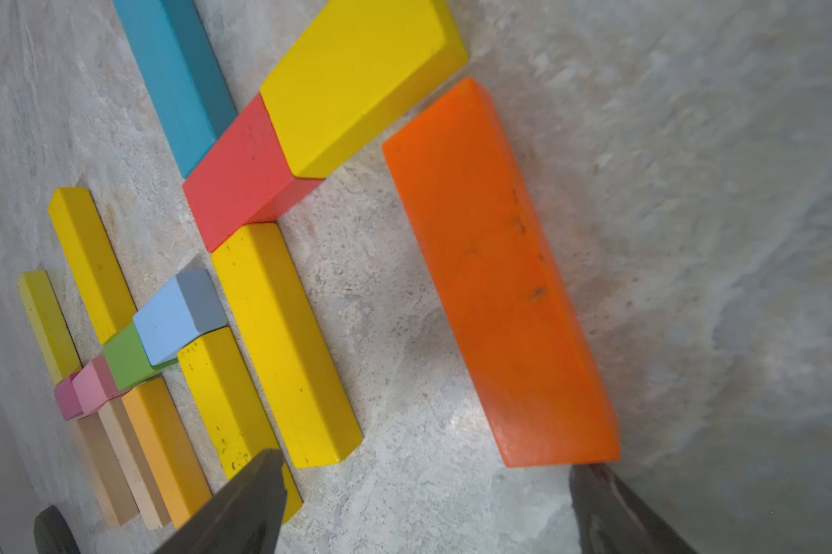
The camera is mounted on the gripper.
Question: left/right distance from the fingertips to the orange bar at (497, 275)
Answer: Right by 0.017 m.

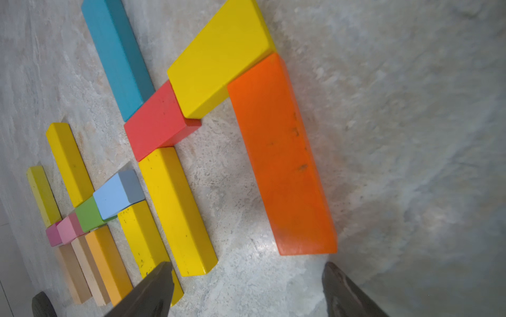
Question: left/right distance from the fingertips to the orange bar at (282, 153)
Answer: Right by 0.017 m.

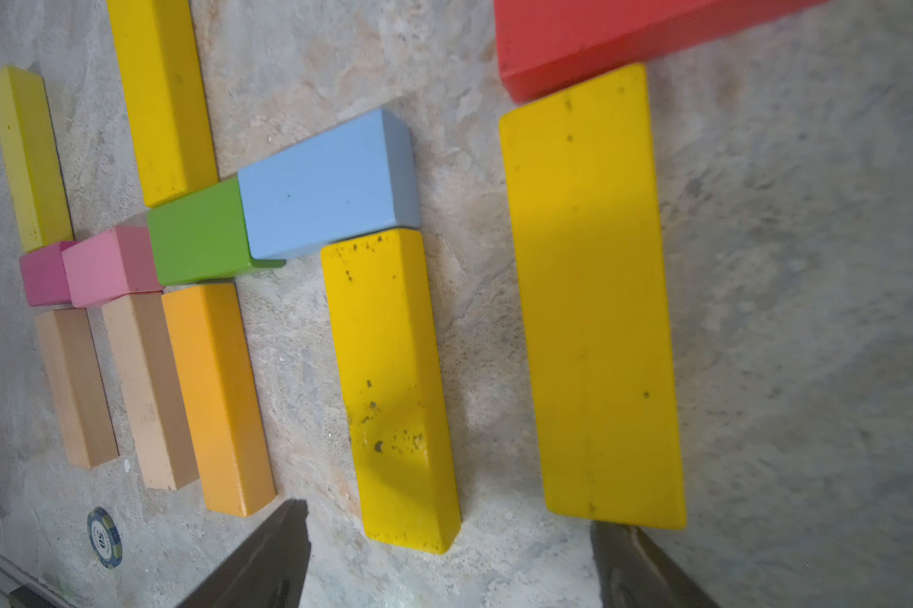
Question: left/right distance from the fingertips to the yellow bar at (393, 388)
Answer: Left by 0.016 m.

